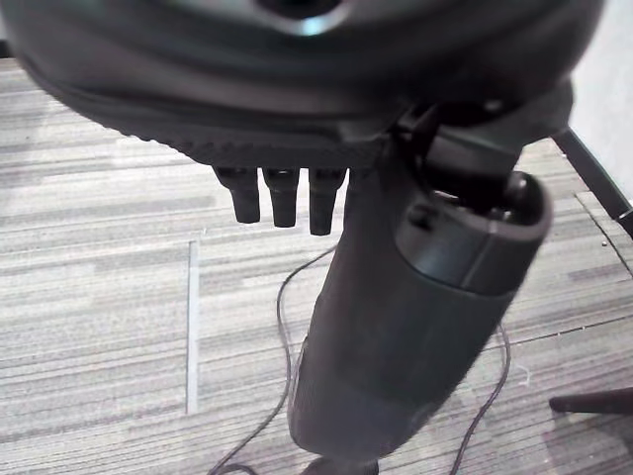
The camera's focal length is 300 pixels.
1. What's the camera depth reading for the surface at (576, 179)? Roughly is fine. Say it as you would aloud.
Eighty-eight centimetres
2. Depth estimate for the surface at (544, 375), please. Roughly is fine. Say it as you would aloud.
Fifty-nine centimetres
3. Can you tell how far the surface at (119, 74) is from the camera? Roughly is fine. Say it as you would aloud.
Five centimetres
